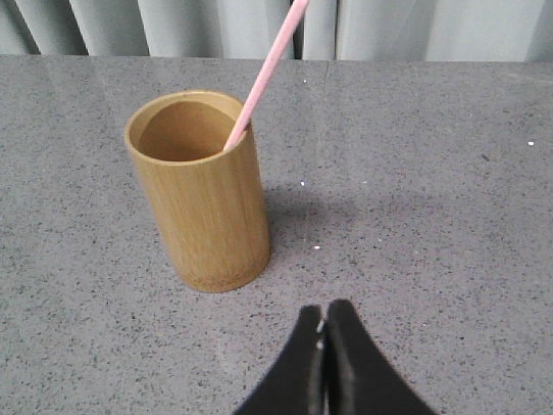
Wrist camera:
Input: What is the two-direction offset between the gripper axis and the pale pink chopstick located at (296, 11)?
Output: 18 mm to the left, then 72 mm up
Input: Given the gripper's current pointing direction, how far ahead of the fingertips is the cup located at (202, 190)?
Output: ~190 mm
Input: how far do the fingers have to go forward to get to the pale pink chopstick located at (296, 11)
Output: ~175 mm
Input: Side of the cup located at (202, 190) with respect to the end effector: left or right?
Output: left
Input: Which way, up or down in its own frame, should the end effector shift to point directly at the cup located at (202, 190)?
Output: down
